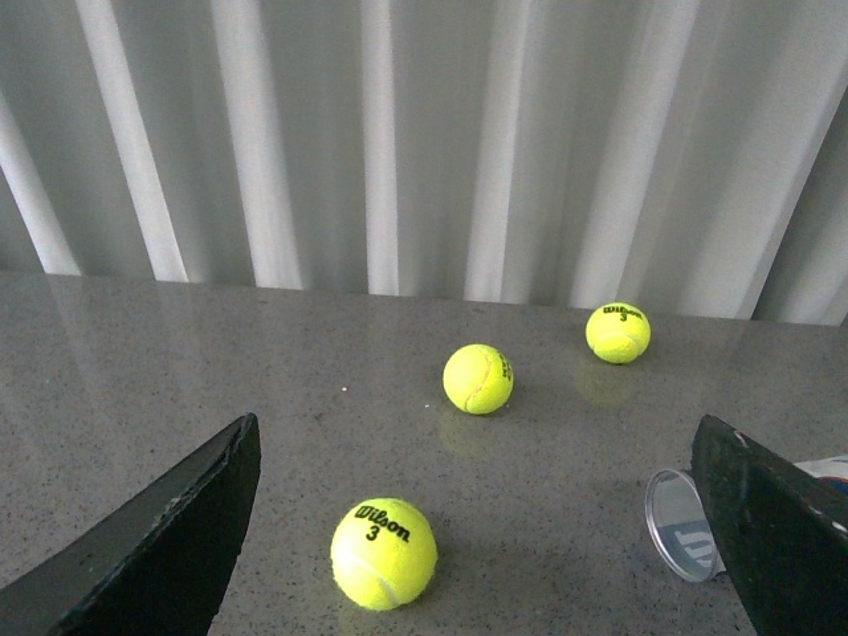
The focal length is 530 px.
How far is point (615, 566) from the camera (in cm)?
38.0
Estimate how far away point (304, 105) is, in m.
0.607
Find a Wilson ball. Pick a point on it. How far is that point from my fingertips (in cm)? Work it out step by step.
Where the fingertips would meet: at (469, 437), depth: about 10.2 cm
Wilson ball: at (478, 371), depth: about 48.8 cm
Forward = object depth - fingertip depth = 48.8 - 10.2 = 38.6 cm
Right of the fingertips: about 4.2 cm
Down from the fingertips: about 2.1 cm
Straight-line distance = sqrt(forward^2 + right^2 + down^2) = sqrt(38.6^2 + 4.2^2 + 2.1^2) = 38.9 cm
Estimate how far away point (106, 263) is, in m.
0.760
